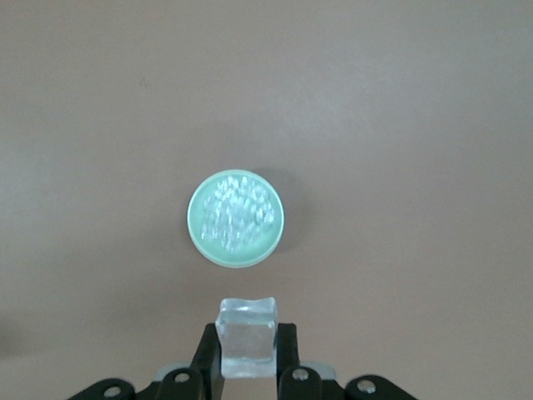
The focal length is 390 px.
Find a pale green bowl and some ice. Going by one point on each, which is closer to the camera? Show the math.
Pale green bowl: pixel (251, 254), depth ≈ 56.3 cm
Ice: pixel (245, 322), depth ≈ 14.5 cm
Depths: 14.5 < 56.3
Closer to the camera: ice
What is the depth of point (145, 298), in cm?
60.6
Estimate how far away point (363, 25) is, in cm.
55.5
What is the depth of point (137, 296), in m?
0.61
